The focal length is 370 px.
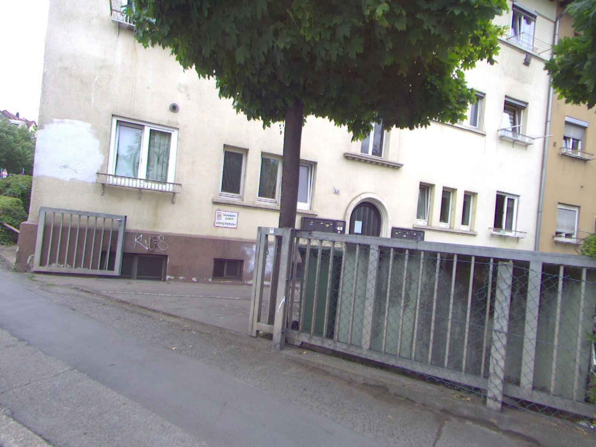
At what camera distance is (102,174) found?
7.14 metres

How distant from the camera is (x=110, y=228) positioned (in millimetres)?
7209

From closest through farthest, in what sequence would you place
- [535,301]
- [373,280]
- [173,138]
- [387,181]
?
[535,301] < [373,280] < [173,138] < [387,181]

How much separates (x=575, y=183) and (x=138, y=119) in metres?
14.1

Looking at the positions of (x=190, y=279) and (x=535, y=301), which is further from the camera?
(x=190, y=279)

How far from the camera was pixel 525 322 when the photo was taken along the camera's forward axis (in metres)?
2.86

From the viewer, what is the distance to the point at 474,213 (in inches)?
437

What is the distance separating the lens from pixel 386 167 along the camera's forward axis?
9697 millimetres

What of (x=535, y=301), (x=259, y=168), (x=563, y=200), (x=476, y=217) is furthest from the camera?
(x=563, y=200)

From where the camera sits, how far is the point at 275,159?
8.69 meters

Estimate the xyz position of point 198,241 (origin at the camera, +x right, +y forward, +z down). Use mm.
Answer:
(-2081, 7754, 372)

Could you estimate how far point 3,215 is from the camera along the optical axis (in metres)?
8.72

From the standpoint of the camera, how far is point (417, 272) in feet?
11.0

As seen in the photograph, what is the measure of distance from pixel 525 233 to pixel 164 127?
11.2 m

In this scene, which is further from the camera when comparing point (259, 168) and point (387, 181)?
point (387, 181)

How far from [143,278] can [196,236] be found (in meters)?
1.31

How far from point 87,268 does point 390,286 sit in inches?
233

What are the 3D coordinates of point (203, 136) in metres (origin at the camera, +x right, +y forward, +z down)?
(-1.97, 7.87, -1.77)

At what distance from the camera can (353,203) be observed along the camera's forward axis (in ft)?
30.3

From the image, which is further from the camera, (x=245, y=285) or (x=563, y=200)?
(x=563, y=200)

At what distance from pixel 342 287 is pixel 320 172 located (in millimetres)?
5614

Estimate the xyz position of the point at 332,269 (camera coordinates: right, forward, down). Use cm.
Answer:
(36, 385, 46)

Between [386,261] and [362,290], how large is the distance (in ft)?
1.22
